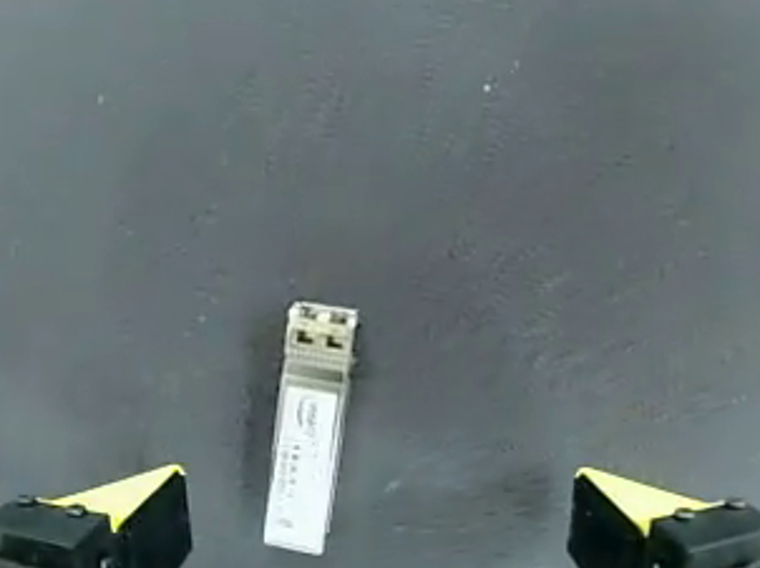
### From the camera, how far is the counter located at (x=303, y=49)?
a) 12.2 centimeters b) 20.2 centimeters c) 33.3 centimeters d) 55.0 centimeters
a

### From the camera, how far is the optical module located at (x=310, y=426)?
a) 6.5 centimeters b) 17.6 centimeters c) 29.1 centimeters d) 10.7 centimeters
d

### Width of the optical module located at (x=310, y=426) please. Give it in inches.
0.6 inches

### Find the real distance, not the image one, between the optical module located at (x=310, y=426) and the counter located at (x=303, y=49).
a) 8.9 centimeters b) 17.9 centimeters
a

